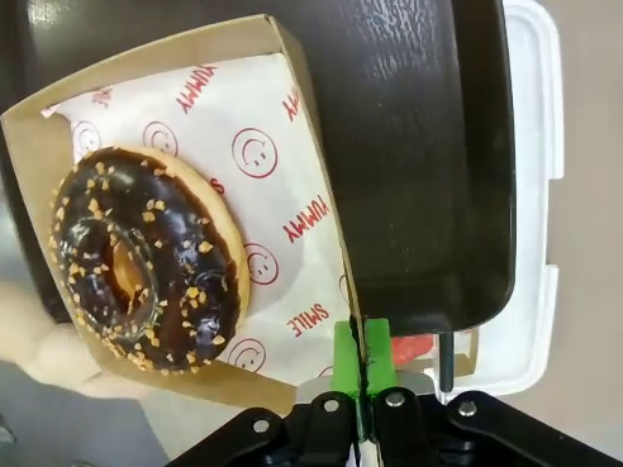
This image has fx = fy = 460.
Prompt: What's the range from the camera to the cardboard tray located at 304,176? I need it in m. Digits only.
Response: 0.147

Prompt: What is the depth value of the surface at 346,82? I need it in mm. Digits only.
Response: 215

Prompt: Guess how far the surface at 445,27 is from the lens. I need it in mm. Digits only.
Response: 200

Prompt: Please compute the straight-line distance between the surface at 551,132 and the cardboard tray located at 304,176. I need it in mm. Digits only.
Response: 346

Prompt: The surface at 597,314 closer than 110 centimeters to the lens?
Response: yes

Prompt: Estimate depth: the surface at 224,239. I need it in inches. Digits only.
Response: 5.7

